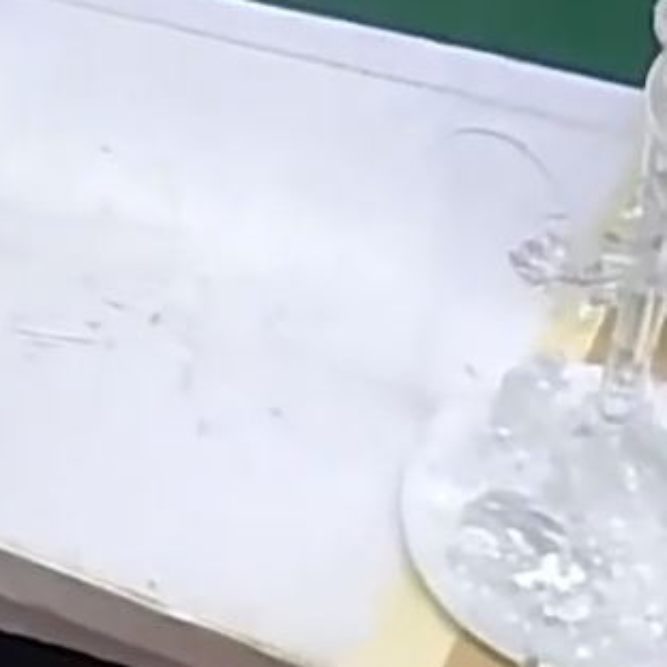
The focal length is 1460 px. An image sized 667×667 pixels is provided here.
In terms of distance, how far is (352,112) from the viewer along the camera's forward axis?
0.675 meters

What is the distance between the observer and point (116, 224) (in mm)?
647

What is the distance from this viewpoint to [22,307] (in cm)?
58.5

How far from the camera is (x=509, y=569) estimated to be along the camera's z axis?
1.562ft

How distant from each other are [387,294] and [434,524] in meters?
0.126

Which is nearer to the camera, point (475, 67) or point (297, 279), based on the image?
point (297, 279)

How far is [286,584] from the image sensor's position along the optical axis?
60.8cm

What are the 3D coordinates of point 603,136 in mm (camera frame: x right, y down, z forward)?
(114, -84, 630)

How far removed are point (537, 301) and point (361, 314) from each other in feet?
0.241

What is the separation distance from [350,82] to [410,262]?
0.130 meters

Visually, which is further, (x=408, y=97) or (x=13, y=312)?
(x=408, y=97)

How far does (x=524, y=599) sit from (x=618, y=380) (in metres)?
0.085

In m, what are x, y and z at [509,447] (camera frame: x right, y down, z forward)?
(0.060, 0.039, 0.509)

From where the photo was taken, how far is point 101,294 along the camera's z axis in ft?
1.940

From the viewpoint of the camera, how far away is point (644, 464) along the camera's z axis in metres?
0.503

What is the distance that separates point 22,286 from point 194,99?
149 millimetres

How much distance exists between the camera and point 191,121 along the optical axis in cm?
69.4

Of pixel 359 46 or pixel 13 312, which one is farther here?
pixel 359 46

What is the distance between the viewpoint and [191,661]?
1.599 feet

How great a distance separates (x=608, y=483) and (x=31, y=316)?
23.5cm

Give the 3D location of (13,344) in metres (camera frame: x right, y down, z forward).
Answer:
(-0.130, 0.004, 0.582)
